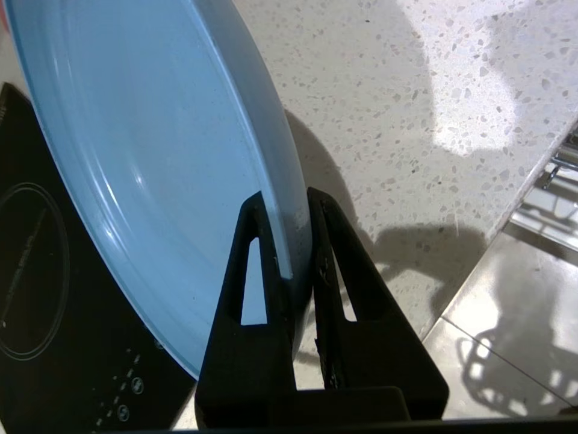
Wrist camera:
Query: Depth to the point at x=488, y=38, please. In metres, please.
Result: Depth: 0.20 m.
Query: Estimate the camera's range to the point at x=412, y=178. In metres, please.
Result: Close to 0.22 m.
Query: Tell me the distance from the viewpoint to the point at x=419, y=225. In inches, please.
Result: Approximately 8 in.
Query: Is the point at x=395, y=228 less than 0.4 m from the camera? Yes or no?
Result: Yes.
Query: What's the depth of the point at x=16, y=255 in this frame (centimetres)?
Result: 41 cm.
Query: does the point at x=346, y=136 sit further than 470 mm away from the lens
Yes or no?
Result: No.
